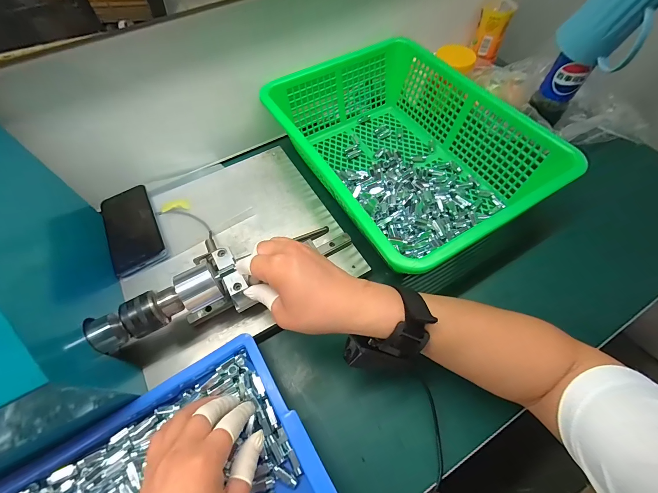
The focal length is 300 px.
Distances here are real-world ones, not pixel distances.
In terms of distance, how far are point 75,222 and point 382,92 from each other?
0.575 m

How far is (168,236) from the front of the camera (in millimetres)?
448

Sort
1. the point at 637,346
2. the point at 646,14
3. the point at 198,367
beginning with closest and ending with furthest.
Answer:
the point at 198,367
the point at 646,14
the point at 637,346

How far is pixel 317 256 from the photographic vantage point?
11.48 inches

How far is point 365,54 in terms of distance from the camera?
1.767ft

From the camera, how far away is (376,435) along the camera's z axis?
1.113 ft

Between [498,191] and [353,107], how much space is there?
309mm

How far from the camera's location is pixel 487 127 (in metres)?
0.482

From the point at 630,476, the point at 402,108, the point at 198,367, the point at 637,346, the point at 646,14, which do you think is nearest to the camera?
the point at 630,476

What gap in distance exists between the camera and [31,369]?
0.218 meters

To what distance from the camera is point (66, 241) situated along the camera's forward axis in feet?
1.410

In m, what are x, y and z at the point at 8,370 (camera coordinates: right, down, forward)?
(-0.226, 0.088, 0.213)

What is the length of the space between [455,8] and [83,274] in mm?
901

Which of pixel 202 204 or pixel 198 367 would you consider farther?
pixel 202 204

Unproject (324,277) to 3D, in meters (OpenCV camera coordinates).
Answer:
(-0.004, 0.029, 0.279)

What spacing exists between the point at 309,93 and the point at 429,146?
239mm

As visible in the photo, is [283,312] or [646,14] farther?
[646,14]

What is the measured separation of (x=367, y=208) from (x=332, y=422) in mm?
275

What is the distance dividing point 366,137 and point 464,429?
0.494 m

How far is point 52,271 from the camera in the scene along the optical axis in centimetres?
41.2

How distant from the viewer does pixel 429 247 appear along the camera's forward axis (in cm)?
43.3

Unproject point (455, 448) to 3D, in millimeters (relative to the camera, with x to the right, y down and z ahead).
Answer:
(135, 216, 323)

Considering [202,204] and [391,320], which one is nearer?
[391,320]
